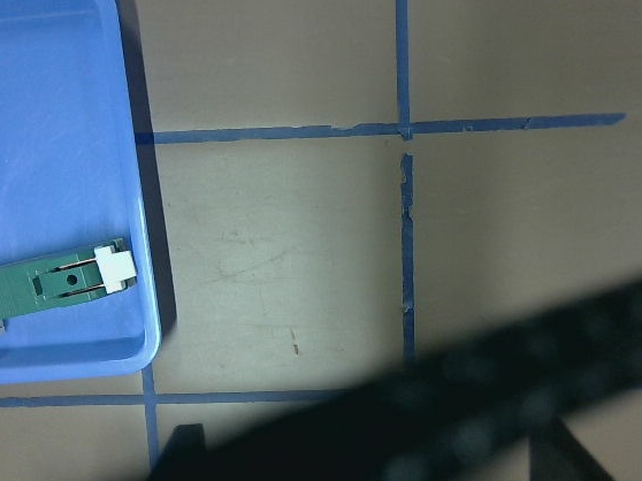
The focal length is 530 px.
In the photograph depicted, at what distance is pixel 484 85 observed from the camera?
445 millimetres

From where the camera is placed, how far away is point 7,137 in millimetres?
461

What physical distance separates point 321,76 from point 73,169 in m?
0.229

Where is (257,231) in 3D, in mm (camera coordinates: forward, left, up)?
(469, 56, 8)

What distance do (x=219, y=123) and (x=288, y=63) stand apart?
0.077 m

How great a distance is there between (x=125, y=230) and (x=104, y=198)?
33mm

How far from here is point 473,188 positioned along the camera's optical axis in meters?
0.458

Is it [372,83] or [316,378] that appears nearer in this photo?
[372,83]

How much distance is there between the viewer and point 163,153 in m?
0.460

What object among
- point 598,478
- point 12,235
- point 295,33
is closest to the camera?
point 598,478

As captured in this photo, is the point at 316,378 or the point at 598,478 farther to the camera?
the point at 316,378

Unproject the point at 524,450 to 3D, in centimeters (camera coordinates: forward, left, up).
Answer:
(49.1, -18.8, -19.4)

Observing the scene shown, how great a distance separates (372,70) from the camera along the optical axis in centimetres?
44.5

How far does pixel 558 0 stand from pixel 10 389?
0.592 meters

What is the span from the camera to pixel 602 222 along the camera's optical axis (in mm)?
460

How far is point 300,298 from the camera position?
18.77 inches

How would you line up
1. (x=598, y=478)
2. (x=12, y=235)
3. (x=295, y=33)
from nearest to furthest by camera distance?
(x=598, y=478) < (x=295, y=33) < (x=12, y=235)

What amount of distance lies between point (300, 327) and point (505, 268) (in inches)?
7.44

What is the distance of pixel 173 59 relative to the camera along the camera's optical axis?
44.8 cm

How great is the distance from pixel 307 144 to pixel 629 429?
393 mm

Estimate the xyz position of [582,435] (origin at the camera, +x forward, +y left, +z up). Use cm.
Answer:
(48.8, -24.1, -18.0)

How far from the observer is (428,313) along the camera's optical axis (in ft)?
1.561
